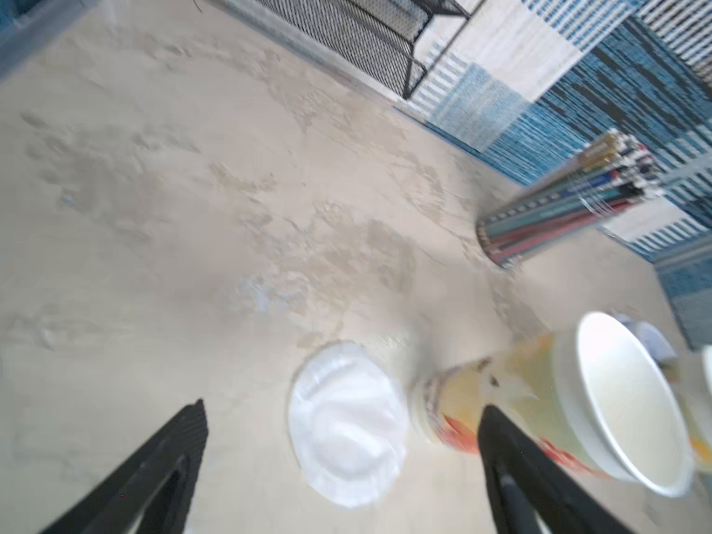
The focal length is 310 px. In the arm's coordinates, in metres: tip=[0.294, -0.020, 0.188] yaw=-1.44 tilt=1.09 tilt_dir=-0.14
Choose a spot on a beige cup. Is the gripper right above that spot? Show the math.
Beige cup: at (579, 385)
Going straight down, the gripper lands at: (234, 441)
Offset right in the image ≈ 0.134 m
Offset up in the image ≈ 0.020 m
Image right, in the arm's axes = (cos(yaw), sin(yaw)) = (cos(-1.44), sin(-1.44)) = (0.130, -0.991)
Image up, in the arm's axes = (-sin(yaw), cos(yaw)) = (0.991, 0.130)
Move = offset right × image right + offset up × image up = 0.134 × (0.130, -0.991) + 0.020 × (0.991, 0.130) = (0.037, -0.130) m
New position = tip + move = (0.294, -0.020) + (0.037, -0.130) = (0.331, -0.150) m
Length of the move = √(0.037² + (-0.130)²) = 0.135 m
Lined up (within 0.02 m)? 0.135 ≥ 0.02, so no
